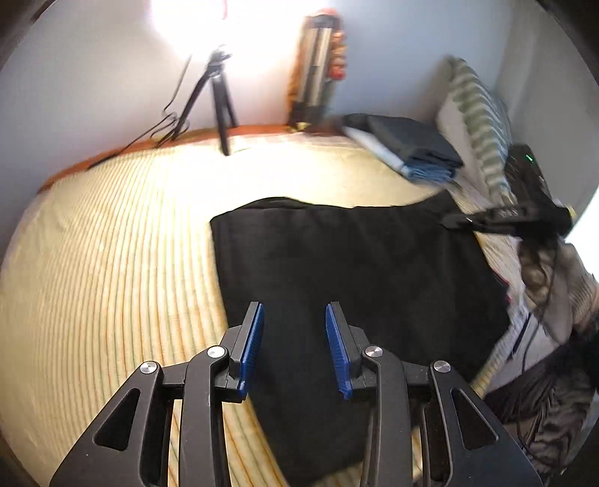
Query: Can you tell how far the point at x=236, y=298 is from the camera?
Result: roughly 18.4 cm
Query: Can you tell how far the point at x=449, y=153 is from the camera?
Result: roughly 41.4 cm
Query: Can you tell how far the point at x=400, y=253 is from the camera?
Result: roughly 23.4 cm
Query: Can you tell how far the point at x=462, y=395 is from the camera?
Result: roughly 5.0 cm
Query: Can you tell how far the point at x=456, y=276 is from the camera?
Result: roughly 21.8 cm
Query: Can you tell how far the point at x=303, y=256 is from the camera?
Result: roughly 21.2 cm
